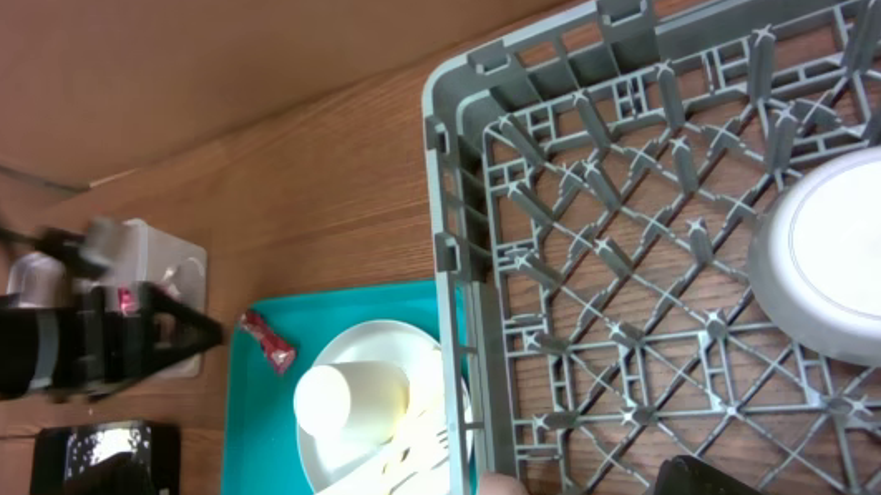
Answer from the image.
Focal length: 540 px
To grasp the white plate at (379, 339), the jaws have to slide left.
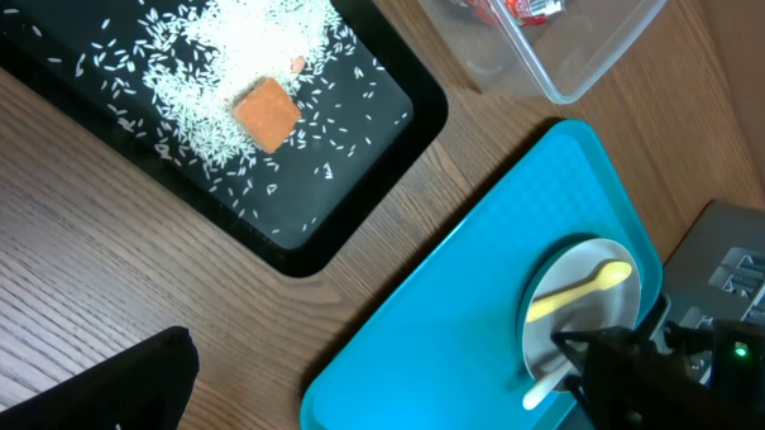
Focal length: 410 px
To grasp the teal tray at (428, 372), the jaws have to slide right.
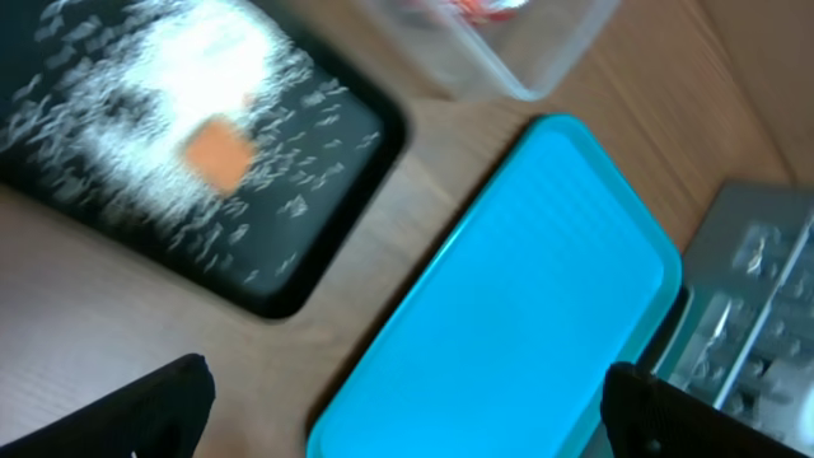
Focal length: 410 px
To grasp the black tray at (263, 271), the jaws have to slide left.
